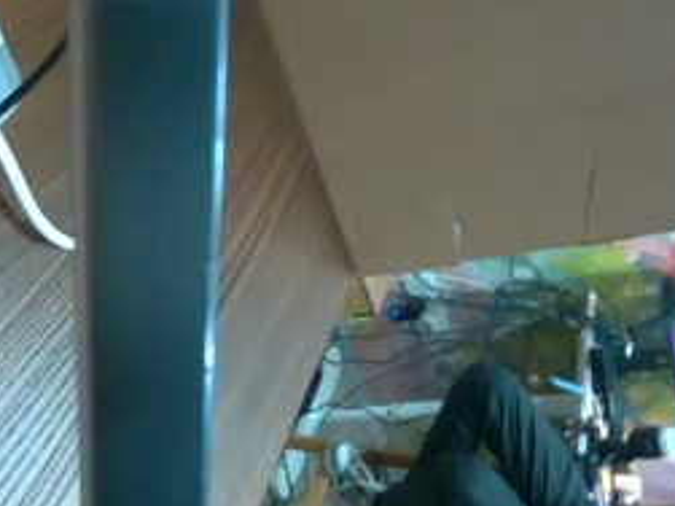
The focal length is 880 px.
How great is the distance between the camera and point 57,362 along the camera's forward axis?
1.563ft

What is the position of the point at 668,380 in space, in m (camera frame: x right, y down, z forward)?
(0.816, 0.327, 2.424)

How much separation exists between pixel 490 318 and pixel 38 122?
2158 millimetres

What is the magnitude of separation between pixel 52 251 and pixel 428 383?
2.132 metres

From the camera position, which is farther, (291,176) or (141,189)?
(291,176)

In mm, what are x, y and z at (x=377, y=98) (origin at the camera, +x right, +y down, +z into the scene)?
(32, -140, 817)

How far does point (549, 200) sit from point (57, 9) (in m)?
0.487

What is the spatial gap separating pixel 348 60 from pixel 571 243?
0.865 feet

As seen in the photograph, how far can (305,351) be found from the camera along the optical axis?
2.593ft

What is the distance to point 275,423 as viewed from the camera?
71.7 centimetres

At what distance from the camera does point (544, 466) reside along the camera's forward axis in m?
1.765

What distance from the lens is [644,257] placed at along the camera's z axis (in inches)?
97.04

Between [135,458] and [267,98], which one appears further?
[267,98]

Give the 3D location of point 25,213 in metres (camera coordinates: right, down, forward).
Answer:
(-0.174, -0.022, 0.466)

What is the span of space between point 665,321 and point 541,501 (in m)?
0.858

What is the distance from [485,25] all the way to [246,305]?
11.87 inches

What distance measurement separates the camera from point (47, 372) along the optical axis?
0.468m

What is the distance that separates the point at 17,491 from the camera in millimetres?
434

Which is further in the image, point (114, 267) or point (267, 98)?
point (267, 98)

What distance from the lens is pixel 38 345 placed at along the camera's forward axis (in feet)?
1.521

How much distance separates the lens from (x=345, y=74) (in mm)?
811
